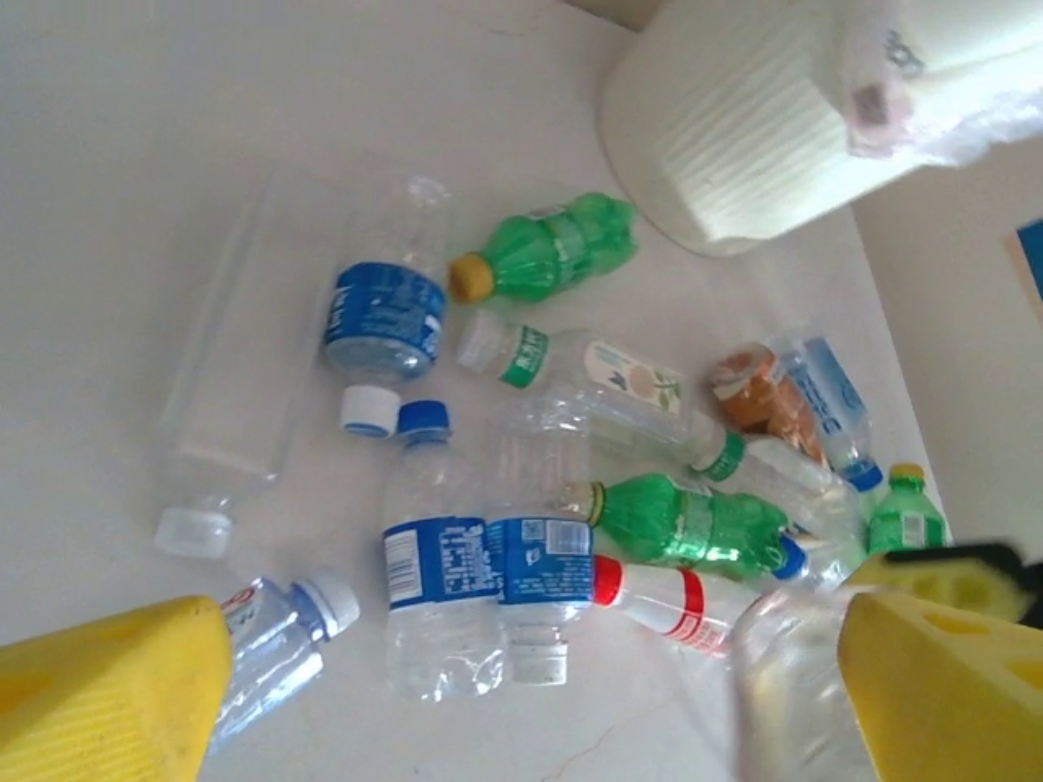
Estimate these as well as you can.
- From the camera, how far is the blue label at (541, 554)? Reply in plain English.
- Somewhere near 35.0 centimetres.
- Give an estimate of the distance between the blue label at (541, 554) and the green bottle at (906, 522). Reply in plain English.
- My estimate is 40.6 centimetres.
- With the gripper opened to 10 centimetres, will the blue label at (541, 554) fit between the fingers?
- yes
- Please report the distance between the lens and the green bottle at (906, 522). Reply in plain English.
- Roughly 57.4 centimetres.
